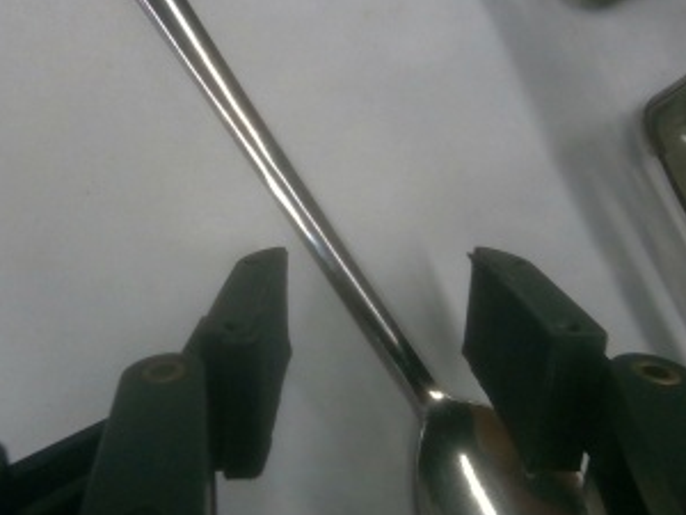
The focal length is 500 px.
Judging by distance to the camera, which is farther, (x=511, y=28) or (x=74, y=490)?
(x=511, y=28)

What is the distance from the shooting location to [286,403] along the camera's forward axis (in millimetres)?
114

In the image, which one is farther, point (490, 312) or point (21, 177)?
point (21, 177)

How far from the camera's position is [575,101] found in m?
0.134

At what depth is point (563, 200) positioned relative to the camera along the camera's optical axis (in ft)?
0.423

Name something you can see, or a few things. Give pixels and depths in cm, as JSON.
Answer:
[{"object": "slim shiny steel spoon", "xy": [307, 223], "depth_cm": 12.1}]

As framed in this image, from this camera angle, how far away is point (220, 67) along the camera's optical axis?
0.409ft

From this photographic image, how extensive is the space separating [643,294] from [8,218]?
156 millimetres

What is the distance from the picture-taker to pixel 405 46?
13.1cm

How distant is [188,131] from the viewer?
12.1cm

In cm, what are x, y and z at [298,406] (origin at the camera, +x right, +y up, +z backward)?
(-1.0, -3.4, -11.4)

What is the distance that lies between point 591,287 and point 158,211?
4.26 inches

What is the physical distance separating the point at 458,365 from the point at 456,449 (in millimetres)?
33

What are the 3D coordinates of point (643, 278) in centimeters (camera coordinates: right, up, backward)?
(7.7, -0.5, -12.8)

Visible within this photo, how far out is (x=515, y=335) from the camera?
78 millimetres

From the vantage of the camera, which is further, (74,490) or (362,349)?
(362,349)

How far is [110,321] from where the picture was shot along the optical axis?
0.112 metres

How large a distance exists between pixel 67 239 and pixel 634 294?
0.139 meters
